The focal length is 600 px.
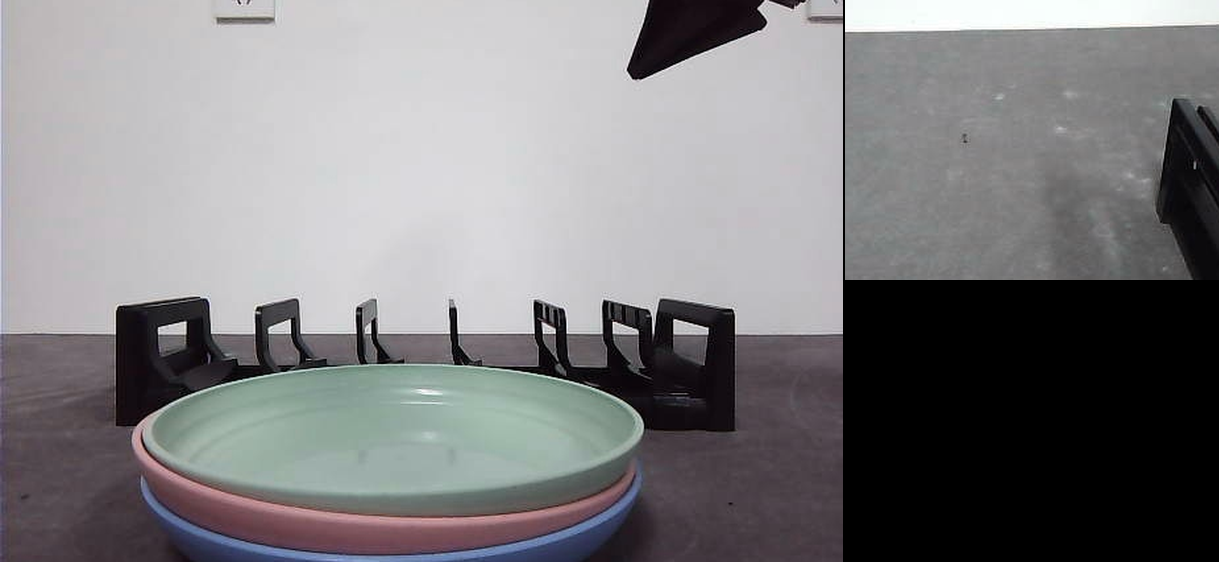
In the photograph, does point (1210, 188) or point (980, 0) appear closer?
point (1210, 188)

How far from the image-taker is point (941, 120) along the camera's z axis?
1.655ft

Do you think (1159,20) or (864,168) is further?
(1159,20)

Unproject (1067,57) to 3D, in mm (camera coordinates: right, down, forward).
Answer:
(37, -86, 644)

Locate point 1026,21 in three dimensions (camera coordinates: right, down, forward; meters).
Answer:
(-0.007, -0.140, 0.729)

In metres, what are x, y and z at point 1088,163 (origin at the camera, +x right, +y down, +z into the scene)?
(0.041, 0.017, 0.442)

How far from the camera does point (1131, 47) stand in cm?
67.6

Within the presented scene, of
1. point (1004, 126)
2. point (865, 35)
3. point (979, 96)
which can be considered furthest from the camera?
point (865, 35)

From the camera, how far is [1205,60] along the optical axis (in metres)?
0.636

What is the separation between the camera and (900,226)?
1.210ft

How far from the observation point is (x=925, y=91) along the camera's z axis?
561 millimetres

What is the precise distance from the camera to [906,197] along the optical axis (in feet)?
1.303

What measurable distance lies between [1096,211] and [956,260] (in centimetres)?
9.9

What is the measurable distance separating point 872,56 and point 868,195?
0.937 ft

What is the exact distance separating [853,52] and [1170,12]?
14.55 inches

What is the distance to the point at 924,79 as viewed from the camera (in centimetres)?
58.9

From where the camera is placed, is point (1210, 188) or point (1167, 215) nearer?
point (1210, 188)

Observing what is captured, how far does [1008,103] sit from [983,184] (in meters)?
0.141

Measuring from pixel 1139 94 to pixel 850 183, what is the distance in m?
0.275

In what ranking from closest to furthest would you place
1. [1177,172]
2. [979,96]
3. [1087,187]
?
1. [1177,172]
2. [1087,187]
3. [979,96]

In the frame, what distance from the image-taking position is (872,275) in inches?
12.91

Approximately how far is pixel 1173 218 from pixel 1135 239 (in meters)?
0.027

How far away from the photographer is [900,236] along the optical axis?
35.9 centimetres
